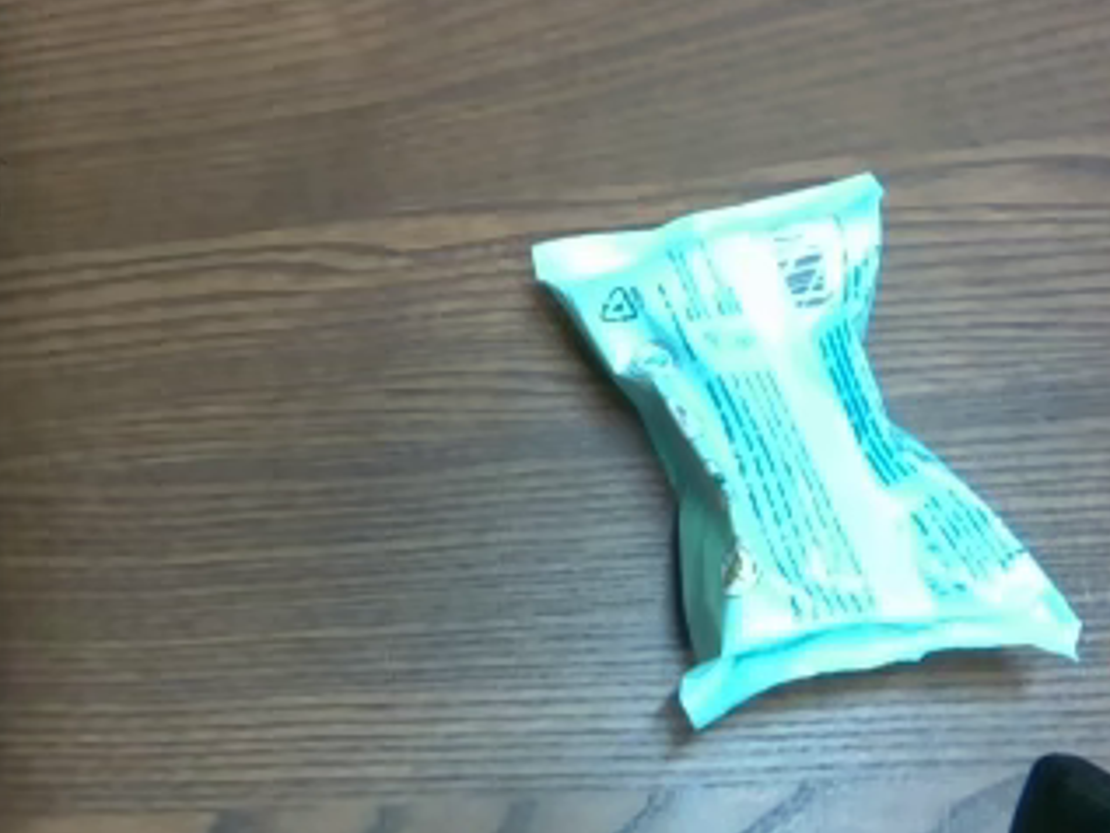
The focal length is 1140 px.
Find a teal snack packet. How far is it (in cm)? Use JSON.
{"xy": [856, 568], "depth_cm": 23.5}
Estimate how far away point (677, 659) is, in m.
0.267
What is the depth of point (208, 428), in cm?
31.0
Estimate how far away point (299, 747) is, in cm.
27.3
